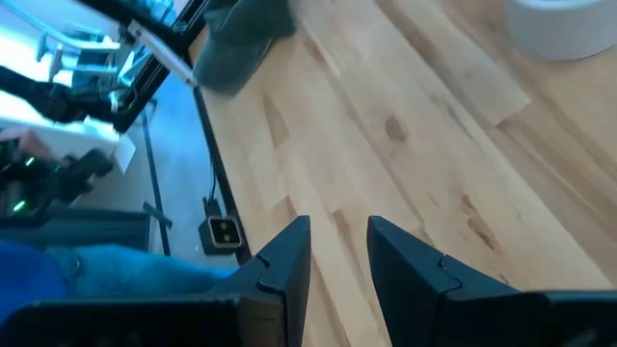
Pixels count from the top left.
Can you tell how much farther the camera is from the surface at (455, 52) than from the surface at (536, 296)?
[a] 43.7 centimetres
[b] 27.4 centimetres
[b] 27.4 centimetres
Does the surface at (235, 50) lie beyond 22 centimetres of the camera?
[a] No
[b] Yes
[b] Yes
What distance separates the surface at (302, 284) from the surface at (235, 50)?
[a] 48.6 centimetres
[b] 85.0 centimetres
[a] 48.6 centimetres
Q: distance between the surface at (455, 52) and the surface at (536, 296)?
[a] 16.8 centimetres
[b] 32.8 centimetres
[b] 32.8 centimetres
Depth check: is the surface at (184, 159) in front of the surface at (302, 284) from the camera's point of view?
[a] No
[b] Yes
[a] No
